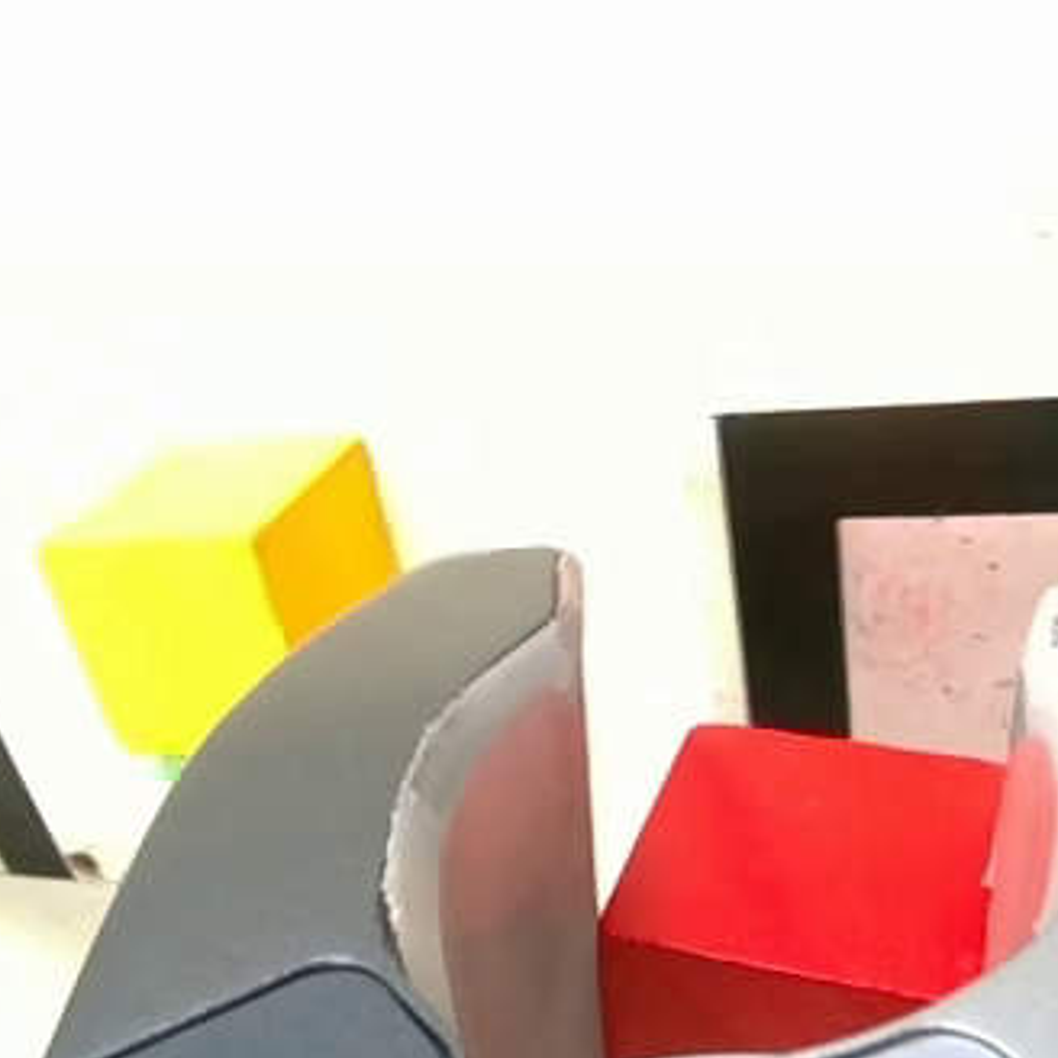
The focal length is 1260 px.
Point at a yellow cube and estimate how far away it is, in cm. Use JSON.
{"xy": [224, 556], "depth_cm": 18.4}
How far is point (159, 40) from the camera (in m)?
0.186
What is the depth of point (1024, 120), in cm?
16.1
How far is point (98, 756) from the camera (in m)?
0.276
